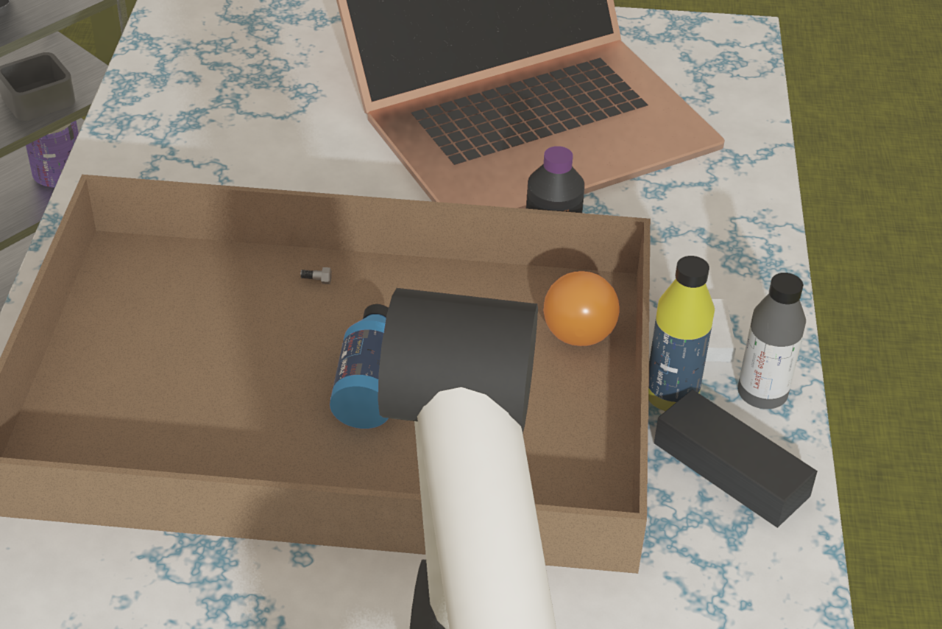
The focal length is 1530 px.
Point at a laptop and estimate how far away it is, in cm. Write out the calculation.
Location: (513, 94)
Endpoints: (362, 104), (687, 104)
Apparent size = 687 − 362 = 325 px
Physical size ≈ 39.1 cm
Depth = focal length × physical size / apparent size = 1530 × 39.1 / 325 = 184.1 cm
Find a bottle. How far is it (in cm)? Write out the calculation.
Location: (681, 334)
Endpoints: (654, 329), (709, 338)
Apparent size = √((709 − 654)² + (338 − 329)²) = 56 px
Physical size ≈ 5.2 cm
Depth = focal length × physical size / apparent size = 1530 × 5.2 / 56 = 142.1 cm
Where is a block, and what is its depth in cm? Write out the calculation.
Location: (735, 457)
Endpoints: (666, 410), (803, 503)
Apparent size = √((803 − 666)² + (503 − 410)²) = 166 px
Physical size ≈ 15.1 cm
Depth = focal length × physical size / apparent size = 1530 × 15.1 / 166 = 139.2 cm
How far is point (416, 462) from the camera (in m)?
1.436
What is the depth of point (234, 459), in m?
1.434
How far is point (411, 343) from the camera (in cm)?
76.9
